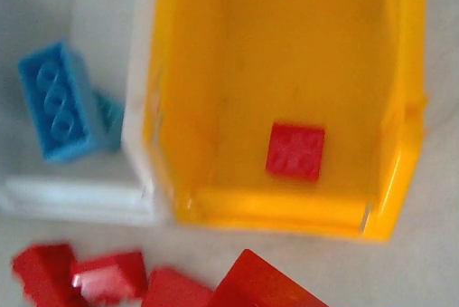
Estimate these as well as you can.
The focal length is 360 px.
### If we want the blue brick at x=60, y=98 and the studs-up red brick at x=295, y=148 less likely to touch, which way should the studs-up red brick at x=295, y=148 be nudged sideways in the picture, left or right?
right

### Scrolling through this picture from its lower end, which of the blue brick at x=60, y=98 or the studs-up red brick at x=295, y=148 do you come across first?
the studs-up red brick

### If a cloth is pulled across the picture starting from the left edge, which gets covered first: the blue brick at x=60, y=98 or the studs-up red brick at x=295, y=148?
the blue brick

